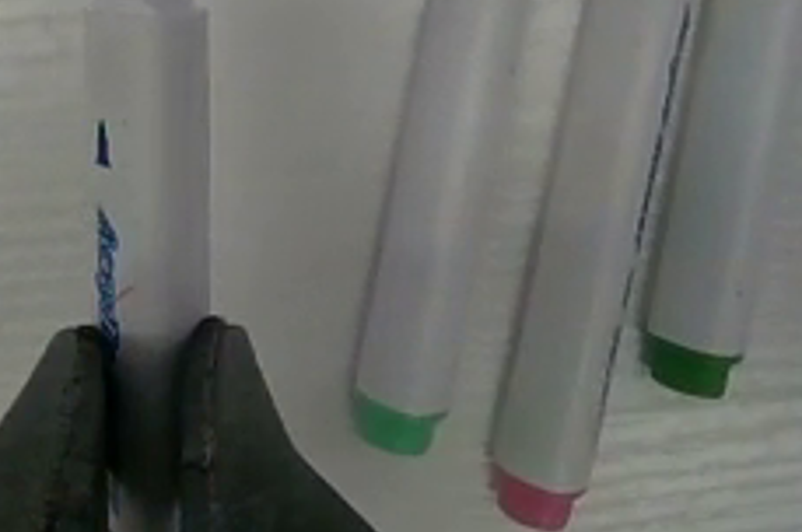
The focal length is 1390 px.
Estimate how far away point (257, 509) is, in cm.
9.4
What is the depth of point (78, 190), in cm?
19.4
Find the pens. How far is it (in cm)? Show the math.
Location: (621, 110)
Opposite edges: (560, 99), (670, 123)
Apparent size = sqrt((670 - 560)^2 + (123 - 99)^2) = 113 px
Physical size ≈ 1.5 cm
Distance = focal length * physical size / apparent size = 1390 * 1.5 / 113 = 18.5 cm
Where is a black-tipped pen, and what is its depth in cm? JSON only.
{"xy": [148, 124], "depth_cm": 13.4}
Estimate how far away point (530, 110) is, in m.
0.187
